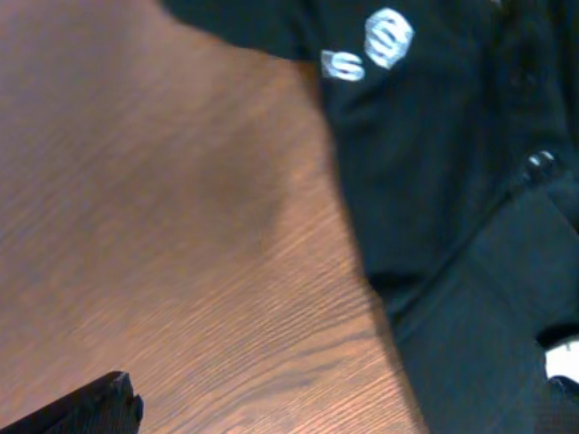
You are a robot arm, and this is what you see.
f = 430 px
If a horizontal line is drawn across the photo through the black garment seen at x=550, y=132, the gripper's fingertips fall below it.
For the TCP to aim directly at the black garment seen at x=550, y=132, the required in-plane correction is 97mm right and 34mm up.
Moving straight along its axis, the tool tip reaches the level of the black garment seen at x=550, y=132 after 127mm.
